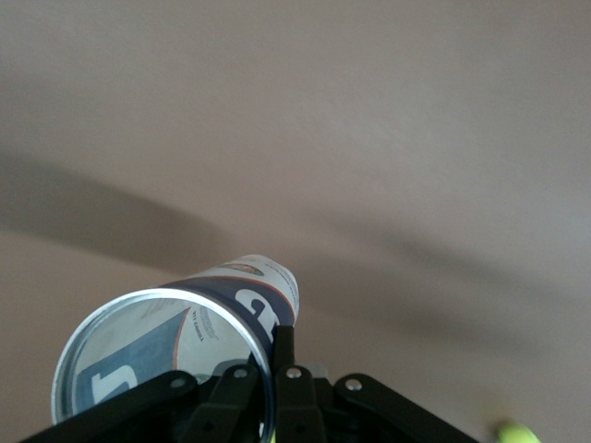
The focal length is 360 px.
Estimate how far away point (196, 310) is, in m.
0.223
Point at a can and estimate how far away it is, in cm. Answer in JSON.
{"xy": [199, 325], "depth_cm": 22.0}
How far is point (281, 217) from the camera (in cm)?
44.5
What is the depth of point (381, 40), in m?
0.407
